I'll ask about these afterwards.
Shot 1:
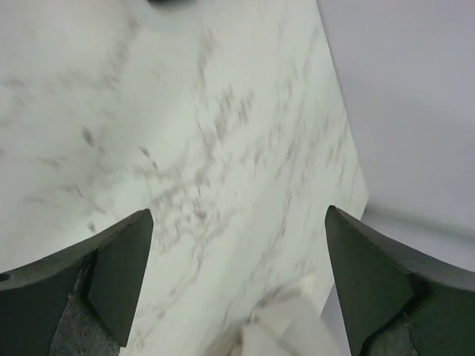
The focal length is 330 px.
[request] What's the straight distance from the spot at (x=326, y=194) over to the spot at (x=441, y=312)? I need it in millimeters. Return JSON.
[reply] {"estimate_mm": 700}
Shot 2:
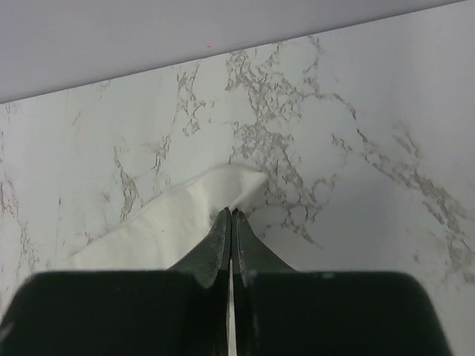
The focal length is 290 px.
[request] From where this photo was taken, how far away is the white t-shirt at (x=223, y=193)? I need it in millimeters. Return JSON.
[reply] {"estimate_mm": 164}
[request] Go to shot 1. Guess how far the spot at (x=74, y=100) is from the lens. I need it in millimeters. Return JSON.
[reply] {"estimate_mm": 277}
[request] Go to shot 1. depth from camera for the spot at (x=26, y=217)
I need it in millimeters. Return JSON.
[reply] {"estimate_mm": 268}
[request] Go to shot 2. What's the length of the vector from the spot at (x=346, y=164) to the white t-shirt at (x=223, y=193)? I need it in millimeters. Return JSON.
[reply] {"estimate_mm": 67}
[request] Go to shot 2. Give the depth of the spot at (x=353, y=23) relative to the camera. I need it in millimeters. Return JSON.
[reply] {"estimate_mm": 148}
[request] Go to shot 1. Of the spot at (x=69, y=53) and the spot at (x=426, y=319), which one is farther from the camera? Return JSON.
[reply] {"estimate": "spot at (x=69, y=53)"}
